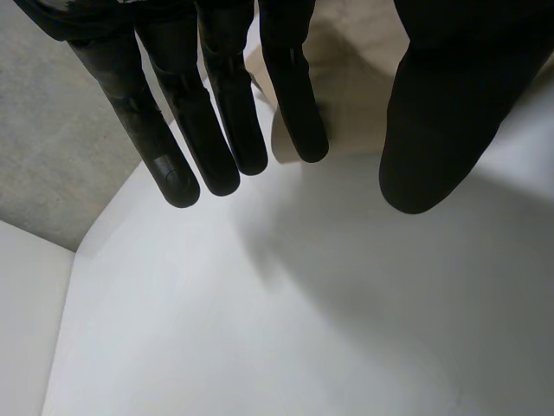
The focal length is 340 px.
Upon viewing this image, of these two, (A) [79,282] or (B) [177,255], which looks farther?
(A) [79,282]

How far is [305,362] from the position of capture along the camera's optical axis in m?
0.151

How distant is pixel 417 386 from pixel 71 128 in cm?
58.5

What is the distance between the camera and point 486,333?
113 mm

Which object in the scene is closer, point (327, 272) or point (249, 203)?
point (327, 272)

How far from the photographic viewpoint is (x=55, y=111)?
510 mm

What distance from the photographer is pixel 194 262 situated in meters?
0.265

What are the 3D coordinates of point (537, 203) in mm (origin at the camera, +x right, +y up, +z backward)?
(95, 3, -123)

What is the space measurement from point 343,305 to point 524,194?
8.4 cm

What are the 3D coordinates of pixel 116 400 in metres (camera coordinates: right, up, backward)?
(-0.117, -0.137, -0.243)

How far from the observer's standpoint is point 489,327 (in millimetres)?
113

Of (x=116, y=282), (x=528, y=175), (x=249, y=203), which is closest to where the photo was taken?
(x=528, y=175)

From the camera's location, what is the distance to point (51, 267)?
51.5 centimetres

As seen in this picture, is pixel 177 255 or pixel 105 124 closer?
pixel 177 255

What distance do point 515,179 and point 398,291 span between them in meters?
0.063

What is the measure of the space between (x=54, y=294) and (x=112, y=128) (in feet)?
0.873

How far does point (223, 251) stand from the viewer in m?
0.243

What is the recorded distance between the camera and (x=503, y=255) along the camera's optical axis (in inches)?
4.79

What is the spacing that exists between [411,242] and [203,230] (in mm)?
178

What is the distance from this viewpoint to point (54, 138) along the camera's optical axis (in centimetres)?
52.4

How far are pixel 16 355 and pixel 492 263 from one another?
44.8 centimetres

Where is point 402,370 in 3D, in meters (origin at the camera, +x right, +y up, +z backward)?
(0.046, -0.058, -0.123)

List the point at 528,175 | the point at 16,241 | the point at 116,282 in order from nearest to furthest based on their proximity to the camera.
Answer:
the point at 528,175 → the point at 116,282 → the point at 16,241
